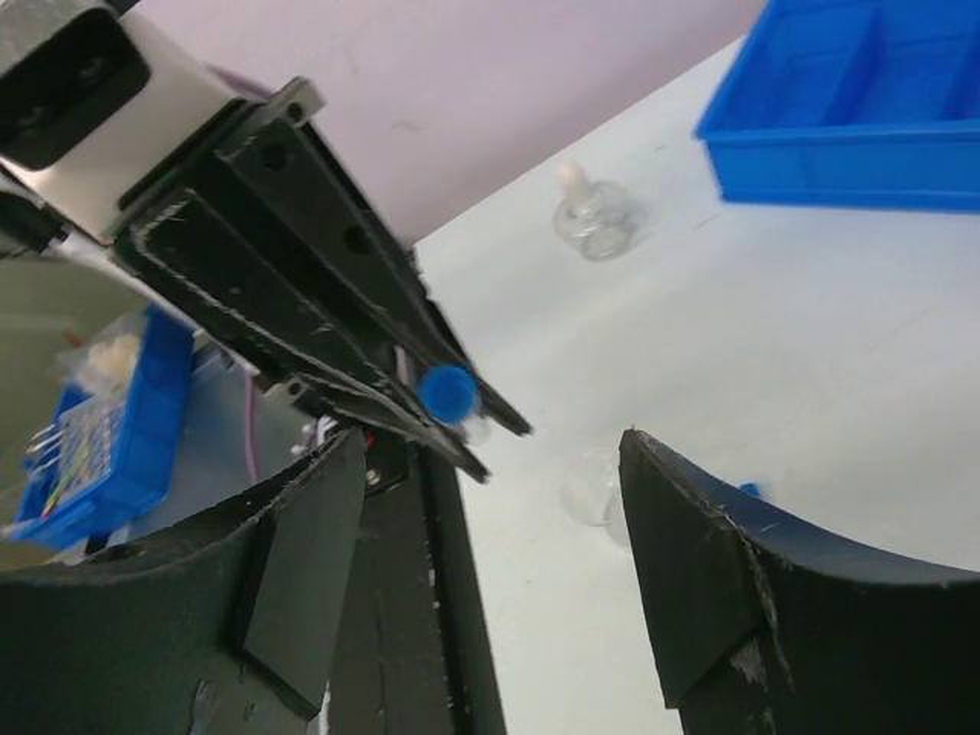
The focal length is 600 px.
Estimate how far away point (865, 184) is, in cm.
47.6
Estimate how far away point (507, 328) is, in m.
0.645
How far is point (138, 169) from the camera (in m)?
0.172
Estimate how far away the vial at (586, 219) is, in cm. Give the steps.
Real size ≈ 7.1 cm
Endpoints: (572, 246), (606, 183)
Apparent size = sqrt((606 - 572)^2 + (246 - 183)^2) = 72 px
Distance = focal length * real size / apparent size = 600 * 7.1 / 72 = 59.2 cm
